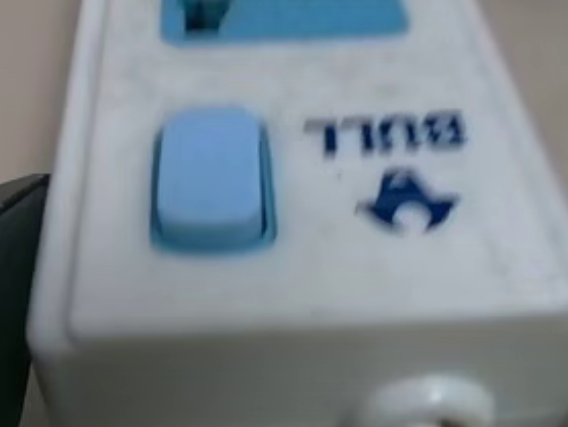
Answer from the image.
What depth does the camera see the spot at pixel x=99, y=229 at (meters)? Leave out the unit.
0.09

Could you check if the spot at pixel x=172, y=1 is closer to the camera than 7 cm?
no

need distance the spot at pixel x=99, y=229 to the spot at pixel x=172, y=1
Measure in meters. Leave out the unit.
0.04

